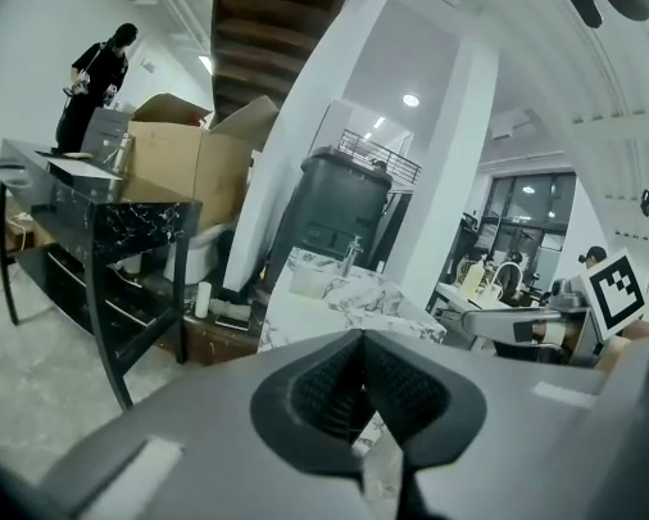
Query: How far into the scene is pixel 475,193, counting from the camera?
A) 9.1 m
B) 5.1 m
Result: B
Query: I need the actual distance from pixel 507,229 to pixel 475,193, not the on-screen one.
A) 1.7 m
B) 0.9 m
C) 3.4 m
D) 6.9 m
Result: A
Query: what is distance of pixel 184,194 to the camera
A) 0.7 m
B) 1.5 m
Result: A
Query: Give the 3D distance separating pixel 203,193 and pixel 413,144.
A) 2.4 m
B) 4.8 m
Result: B
